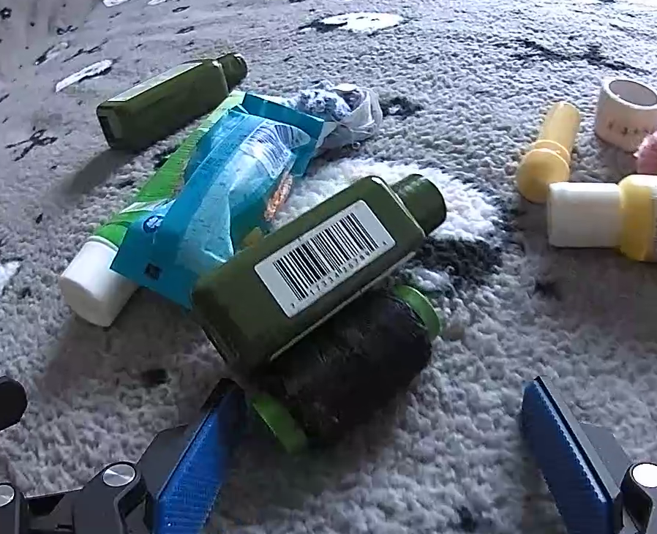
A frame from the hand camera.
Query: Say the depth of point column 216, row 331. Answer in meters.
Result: Roughly 0.107 m
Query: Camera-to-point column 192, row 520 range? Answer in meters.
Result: Roughly 0.079 m
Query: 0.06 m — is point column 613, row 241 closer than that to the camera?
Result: No
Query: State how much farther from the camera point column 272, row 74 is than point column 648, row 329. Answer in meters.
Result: Roughly 0.181 m
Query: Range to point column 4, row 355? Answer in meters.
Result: Roughly 0.158 m
